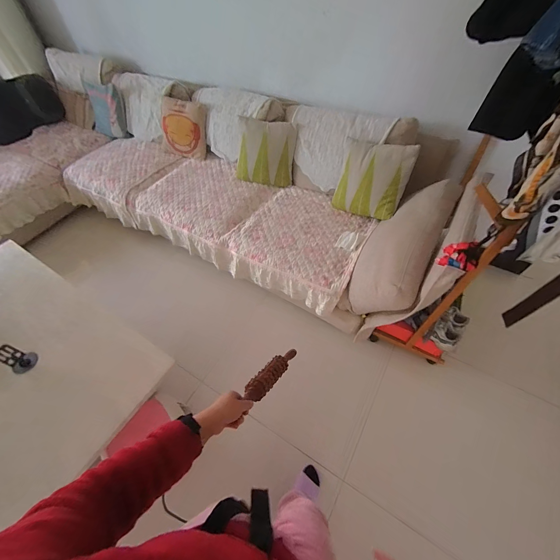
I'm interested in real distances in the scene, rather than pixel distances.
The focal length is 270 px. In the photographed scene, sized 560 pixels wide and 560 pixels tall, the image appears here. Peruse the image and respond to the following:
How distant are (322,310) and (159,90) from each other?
210.5 cm

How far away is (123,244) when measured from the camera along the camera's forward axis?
6.554 ft

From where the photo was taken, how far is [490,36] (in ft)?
2.85

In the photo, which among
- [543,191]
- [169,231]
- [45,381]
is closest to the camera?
[543,191]

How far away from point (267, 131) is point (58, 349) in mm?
1648

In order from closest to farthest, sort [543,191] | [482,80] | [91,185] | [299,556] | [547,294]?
[299,556]
[543,191]
[547,294]
[482,80]
[91,185]

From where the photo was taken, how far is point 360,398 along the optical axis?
136.3 cm

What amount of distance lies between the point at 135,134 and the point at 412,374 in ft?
8.82

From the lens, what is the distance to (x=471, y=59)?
1.05 m

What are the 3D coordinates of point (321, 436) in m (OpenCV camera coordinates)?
(0.193, 0.725, 1.243)

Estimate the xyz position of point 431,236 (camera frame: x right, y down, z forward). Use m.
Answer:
(0.650, -0.185, 1.146)

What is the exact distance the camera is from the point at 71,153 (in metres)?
2.15

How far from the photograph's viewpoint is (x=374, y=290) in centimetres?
113.7

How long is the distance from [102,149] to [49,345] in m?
1.70

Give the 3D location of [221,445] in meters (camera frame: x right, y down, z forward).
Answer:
(-0.247, 0.705, 1.138)

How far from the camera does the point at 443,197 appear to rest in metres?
1.34

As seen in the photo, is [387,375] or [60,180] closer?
[387,375]

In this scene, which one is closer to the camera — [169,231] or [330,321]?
[330,321]

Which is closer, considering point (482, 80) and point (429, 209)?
point (482, 80)

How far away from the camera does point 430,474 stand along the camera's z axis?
4.186 feet

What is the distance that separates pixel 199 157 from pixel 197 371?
1550 mm

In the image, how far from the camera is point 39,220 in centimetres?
205.9

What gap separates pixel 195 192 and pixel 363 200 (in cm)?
106.6
